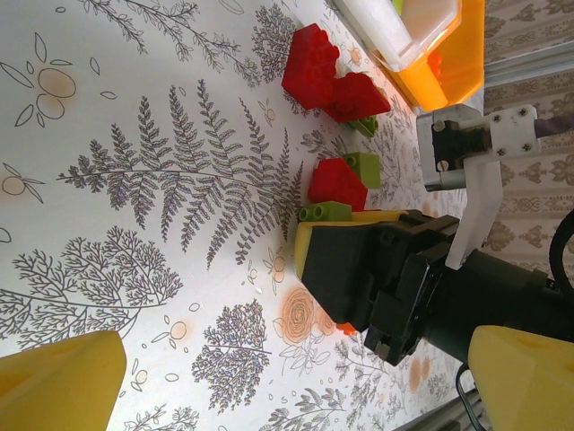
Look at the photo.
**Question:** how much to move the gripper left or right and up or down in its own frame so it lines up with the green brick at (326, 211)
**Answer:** 2 cm right; 3 cm down.

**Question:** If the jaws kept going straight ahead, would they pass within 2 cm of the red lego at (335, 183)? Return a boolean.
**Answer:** False

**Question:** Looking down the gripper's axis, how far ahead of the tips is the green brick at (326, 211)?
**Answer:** 15 cm.

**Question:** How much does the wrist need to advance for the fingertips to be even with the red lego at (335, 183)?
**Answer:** 17 cm.

